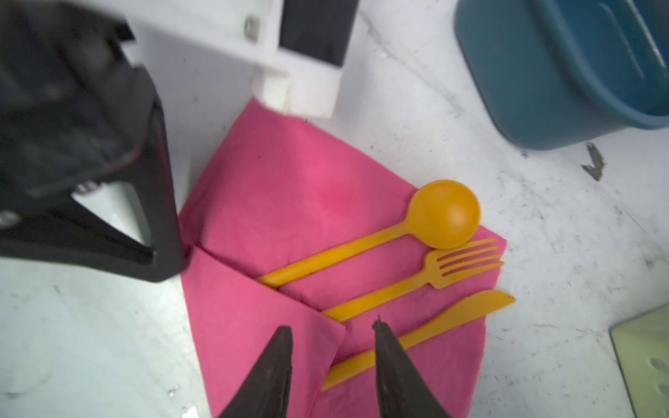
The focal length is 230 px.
Tell me if the surface at 320,358 is farther away than the round-bowled spoon @ 445,213. (yes/no)
Answer: No.
What's the range from the camera to the surface at 450,87 (millimetres)?
Answer: Around 186 millimeters.
What is the depth value of the thin square pink paper napkin @ 290,188 (millimetres)?
Answer: Roughly 145 millimeters from the viewpoint.
how far away is the surface at 141,162 from the camera in this shot
In millimetres, please.
Answer: Roughly 75 millimeters.
Say whether the surface at 408,254 sits closer to the lens than the surface at 361,363 does. (yes/no)
Answer: No.
